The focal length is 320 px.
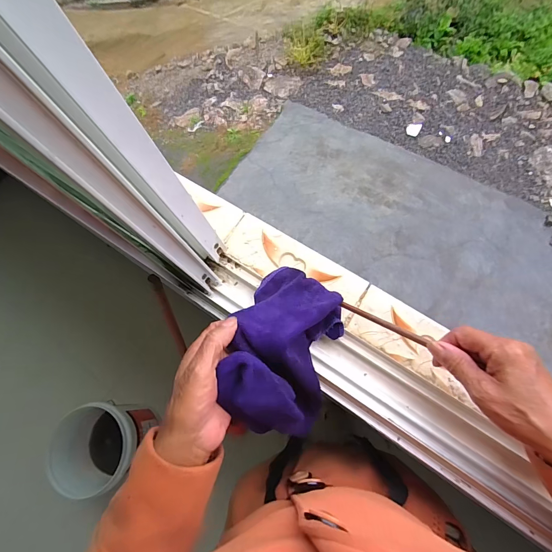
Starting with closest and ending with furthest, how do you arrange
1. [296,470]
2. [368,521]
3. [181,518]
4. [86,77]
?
[86,77] < [368,521] < [181,518] < [296,470]

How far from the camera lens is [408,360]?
0.388 m

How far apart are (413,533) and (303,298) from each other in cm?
21.9

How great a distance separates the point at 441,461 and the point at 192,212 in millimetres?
365

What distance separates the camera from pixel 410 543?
0.726 ft

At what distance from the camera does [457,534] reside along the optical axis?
402 millimetres

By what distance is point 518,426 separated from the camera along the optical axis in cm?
25.1

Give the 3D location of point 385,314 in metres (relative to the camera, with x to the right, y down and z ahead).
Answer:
(0.139, 0.049, 0.407)

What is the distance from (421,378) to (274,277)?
0.207m

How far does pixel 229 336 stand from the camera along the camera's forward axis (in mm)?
294

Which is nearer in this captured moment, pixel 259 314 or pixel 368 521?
pixel 368 521

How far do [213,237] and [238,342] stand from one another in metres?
0.141

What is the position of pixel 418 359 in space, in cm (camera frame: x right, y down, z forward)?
(17.0, 10.0, 38.7)

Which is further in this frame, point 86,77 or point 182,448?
point 182,448

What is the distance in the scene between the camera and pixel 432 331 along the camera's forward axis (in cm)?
39.2

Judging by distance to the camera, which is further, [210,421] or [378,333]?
[378,333]

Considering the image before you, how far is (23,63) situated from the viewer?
14.8 centimetres

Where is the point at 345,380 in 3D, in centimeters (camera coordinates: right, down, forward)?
(8.1, 12.2, 37.6)

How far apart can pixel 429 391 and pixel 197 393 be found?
0.868 feet

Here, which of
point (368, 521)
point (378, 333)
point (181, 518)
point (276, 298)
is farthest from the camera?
point (378, 333)

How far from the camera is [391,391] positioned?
368mm

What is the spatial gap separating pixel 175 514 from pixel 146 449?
0.062m

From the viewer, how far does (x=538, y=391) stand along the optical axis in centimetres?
24.9
